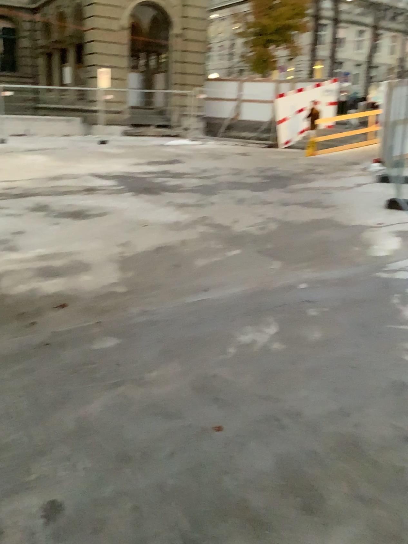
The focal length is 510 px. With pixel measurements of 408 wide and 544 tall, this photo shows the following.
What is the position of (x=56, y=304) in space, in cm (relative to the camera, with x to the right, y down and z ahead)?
(-114, 25, 398)

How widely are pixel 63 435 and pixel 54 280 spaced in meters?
2.30

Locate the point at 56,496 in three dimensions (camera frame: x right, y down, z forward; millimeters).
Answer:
(-580, 879, 2051)

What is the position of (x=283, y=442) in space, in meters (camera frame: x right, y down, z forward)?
(0.37, 0.78, 2.38)

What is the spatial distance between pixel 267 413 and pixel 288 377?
16.1 inches

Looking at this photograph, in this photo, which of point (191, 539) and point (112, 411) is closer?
point (191, 539)

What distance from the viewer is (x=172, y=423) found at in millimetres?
2521

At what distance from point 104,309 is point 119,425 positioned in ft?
5.00

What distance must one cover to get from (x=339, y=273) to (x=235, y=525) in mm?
3219

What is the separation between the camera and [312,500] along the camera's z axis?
203 centimetres

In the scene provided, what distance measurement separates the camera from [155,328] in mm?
3585

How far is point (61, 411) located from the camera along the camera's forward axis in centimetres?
261

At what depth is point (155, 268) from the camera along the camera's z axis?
4878mm

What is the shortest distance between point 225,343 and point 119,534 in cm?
164

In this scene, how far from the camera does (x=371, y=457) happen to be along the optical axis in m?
2.29

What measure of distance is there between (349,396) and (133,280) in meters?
2.34

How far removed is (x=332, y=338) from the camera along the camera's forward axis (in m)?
3.46

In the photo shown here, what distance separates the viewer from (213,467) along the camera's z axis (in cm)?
222

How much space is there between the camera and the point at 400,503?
2.04 m

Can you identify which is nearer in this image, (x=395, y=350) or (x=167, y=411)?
(x=167, y=411)

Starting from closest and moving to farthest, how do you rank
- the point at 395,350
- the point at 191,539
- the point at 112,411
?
the point at 191,539, the point at 112,411, the point at 395,350

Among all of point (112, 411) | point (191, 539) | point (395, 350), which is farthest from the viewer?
point (395, 350)
